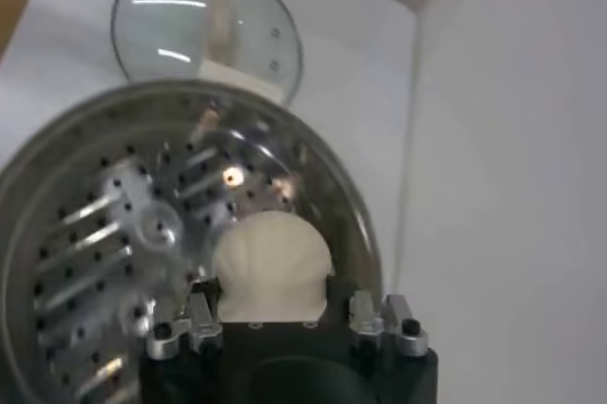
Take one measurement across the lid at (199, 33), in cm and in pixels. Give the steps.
Physical span ≈ 27.5 cm
Endpoints: (112, 21), (301, 48)
Apparent span = √((301 − 112)² + (48 − 21)²) = 191 px
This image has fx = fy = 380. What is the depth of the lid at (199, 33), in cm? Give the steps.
Distance = focal length × physical span ÷ apparent span = 380 × 27.5 ÷ 191 = 54.7 cm
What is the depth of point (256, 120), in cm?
33.3
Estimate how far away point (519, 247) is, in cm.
38.6
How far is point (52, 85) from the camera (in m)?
0.474
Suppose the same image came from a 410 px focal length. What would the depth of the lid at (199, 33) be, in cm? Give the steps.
Distance = focal length × physical span ÷ apparent span = 410 × 27.5 ÷ 191 = 59.0 cm
